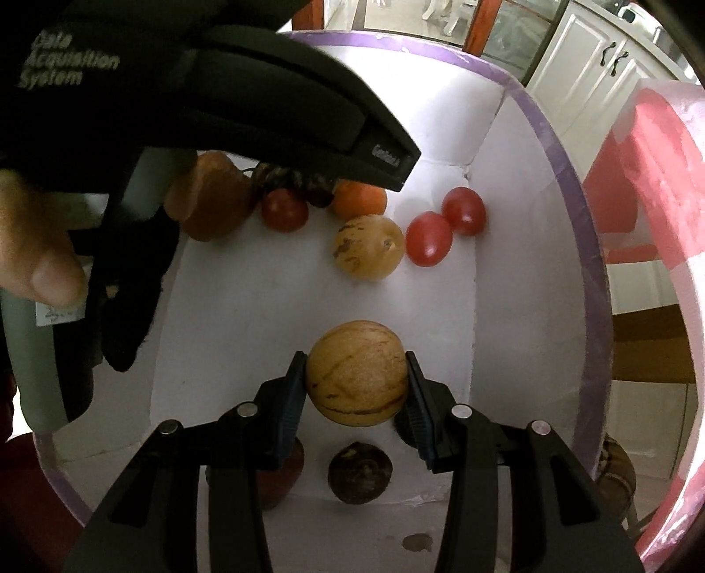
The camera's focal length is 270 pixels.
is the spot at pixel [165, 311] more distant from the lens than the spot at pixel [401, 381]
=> yes
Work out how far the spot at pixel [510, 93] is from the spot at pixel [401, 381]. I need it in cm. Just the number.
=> 19.9
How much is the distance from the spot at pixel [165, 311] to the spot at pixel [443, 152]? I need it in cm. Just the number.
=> 27.0
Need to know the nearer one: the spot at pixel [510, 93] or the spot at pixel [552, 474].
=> spot at pixel [552, 474]
